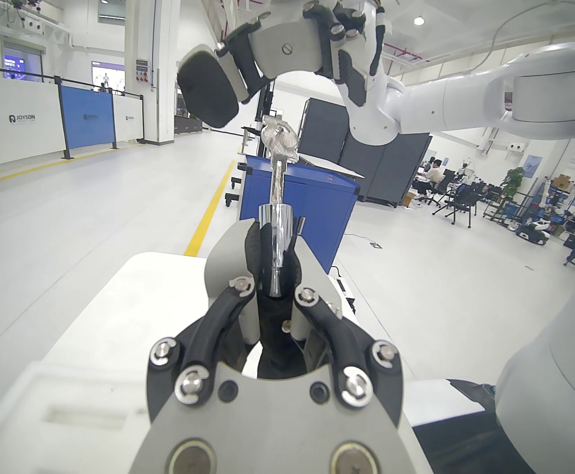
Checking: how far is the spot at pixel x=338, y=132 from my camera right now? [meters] 3.886 m
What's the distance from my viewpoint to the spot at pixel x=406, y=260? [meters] 2.444 m
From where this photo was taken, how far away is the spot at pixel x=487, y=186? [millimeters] 5412 mm
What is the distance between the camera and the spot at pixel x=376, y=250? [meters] 2.535 m
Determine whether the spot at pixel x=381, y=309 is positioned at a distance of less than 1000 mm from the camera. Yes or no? no
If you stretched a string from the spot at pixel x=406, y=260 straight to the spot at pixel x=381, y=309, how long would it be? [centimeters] 115.8 cm
